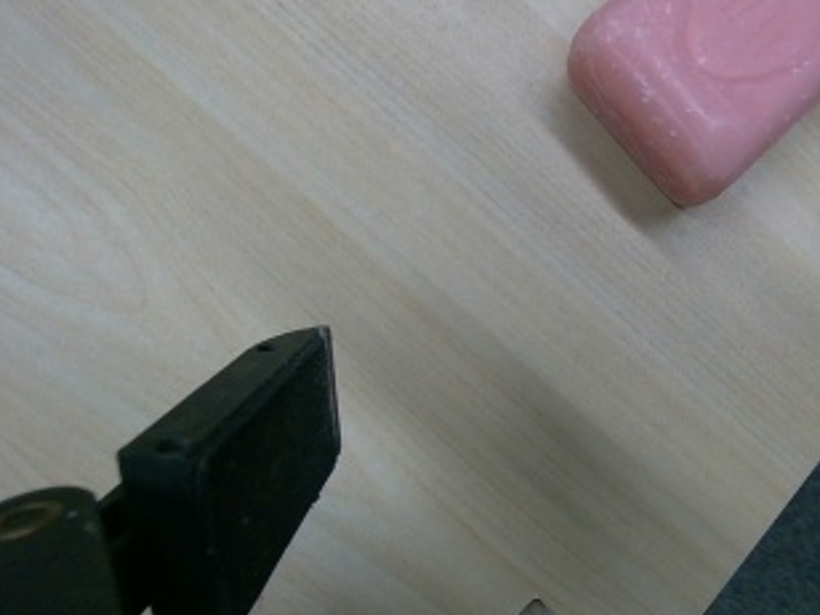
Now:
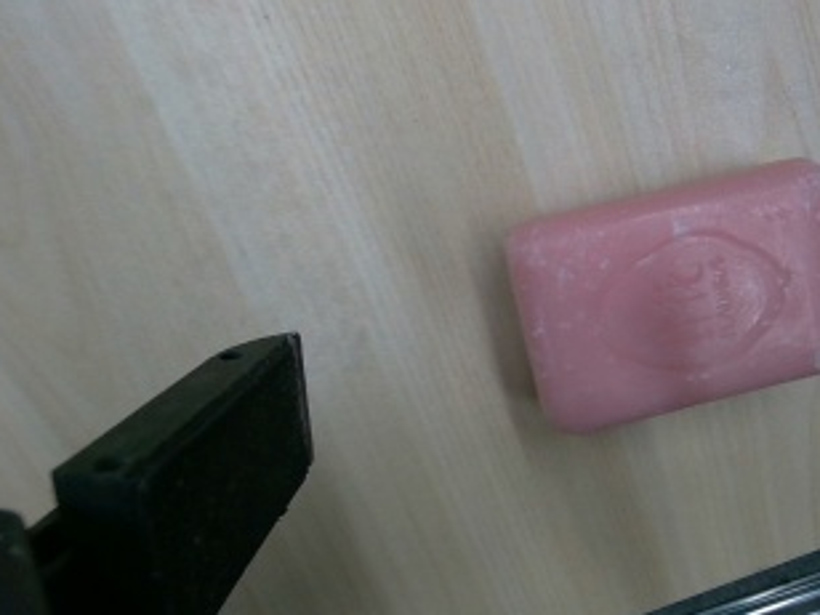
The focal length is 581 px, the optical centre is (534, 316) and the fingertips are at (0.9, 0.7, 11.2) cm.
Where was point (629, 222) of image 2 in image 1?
out of view
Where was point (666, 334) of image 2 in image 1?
[754, 42]
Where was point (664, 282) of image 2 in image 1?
[726, 1]
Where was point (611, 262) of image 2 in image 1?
[673, 4]
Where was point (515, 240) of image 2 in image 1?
[584, 32]
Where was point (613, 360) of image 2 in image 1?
[723, 88]
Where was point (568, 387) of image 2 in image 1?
[697, 131]
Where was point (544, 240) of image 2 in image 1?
[611, 13]
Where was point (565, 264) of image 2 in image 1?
[638, 24]
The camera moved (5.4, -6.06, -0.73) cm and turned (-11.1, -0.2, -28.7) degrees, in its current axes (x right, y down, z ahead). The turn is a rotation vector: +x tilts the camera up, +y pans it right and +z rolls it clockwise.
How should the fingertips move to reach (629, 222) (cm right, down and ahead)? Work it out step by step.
Match in image 1: out of view, so can't triangulate
Depth: about 12.8 cm
Right of the camera = (x - centre x) * depth / focal length = (629 - 534) * 12.8 / 581 = 2.1 cm
Down from the camera = (y - centre y) * depth / focal length = (222 - 316) * 12.8 / 581 = -2.1 cm
From the fingertips = (right, down, depth) - fingertips = (2.1, -2.1, 12.8) - (0.9, 0.7, 11.2) = (1.2, -2.8, 1.6) cm
Would the fingertips close on that exact spot? no
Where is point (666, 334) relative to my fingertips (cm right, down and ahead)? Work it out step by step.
Match in image 1: (754, 42)
Lens distortion: small
With the camera's turn undone = (754, 42) rotated by (11.1, 0.2, 28.7) degrees = (922, 56)
Shift in y = 56 - 334 = -278 px
Pixels from centre = 56 - 316 = -260 px
Depth = (focal length * move down - pixels from centre * move ahead) / shift = (581 * (-6.06) - (-260) * (-0.73)) / (-278) = (-3520.86 - 189.8) / (-278) = -3710.66 / (-278) = 13.3 cm
Right of the camera = (x - centre x) * depth / focal length = (666 - 534) * 13.3 / 581 = 3.0 cm
Down from the camera = (y - centre y) * depth / focal length = (334 - 316) * 13.3 / 581 = 0.4 cm
From the fingertips = (right, down, depth) - fingertips = (3.0, 0.4, 13.3) - (0.9, 0.7, 11.2) = (2.1, -0.3, 2.1) cm
Would the fingertips close on that exact spot? no
